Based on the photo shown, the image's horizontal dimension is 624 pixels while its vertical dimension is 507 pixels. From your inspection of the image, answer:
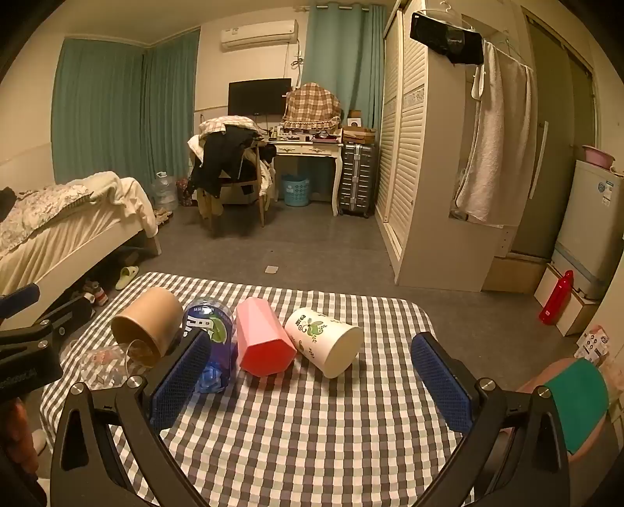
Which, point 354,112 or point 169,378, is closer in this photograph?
point 169,378

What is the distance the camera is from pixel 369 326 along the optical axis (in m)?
0.352

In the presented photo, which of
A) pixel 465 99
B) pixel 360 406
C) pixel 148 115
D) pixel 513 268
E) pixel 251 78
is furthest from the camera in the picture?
pixel 148 115

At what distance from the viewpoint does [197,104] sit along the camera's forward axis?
2.312 metres

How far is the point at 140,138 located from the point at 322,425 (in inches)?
153.19

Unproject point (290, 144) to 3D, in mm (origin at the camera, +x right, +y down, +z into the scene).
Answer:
(-196, -1089, 2045)

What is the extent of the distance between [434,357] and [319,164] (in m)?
2.565

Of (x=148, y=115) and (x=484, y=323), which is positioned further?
(x=148, y=115)

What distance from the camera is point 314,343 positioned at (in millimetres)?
257

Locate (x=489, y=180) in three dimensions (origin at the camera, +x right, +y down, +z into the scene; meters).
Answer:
(0.862, -0.391, 0.884)

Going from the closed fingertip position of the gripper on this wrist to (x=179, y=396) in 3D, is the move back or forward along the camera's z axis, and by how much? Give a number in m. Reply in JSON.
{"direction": "back", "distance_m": 0.057}

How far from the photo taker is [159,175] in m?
2.207

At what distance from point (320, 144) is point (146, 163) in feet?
8.679

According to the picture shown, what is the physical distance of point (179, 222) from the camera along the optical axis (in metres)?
2.075

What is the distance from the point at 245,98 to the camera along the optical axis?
2172 millimetres

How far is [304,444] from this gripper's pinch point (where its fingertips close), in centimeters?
16.4

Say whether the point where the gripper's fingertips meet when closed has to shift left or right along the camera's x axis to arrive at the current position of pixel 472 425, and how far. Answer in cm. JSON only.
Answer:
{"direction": "right", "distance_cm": 4.7}

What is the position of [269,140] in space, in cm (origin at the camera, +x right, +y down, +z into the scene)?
(-40.9, -118.5, 211.9)

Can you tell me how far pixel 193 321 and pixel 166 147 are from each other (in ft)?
11.380

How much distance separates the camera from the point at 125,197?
1.090 m

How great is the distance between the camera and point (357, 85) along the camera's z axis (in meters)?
2.013

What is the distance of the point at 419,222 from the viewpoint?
112.0 cm

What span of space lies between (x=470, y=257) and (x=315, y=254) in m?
0.996

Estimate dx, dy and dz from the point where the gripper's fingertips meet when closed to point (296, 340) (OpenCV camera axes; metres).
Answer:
(-0.018, 0.058, 0.148)

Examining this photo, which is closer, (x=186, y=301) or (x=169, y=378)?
(x=169, y=378)

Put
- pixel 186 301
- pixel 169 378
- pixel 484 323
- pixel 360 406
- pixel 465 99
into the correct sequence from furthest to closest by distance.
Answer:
pixel 484 323
pixel 465 99
pixel 186 301
pixel 360 406
pixel 169 378

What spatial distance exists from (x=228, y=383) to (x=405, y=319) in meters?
0.282
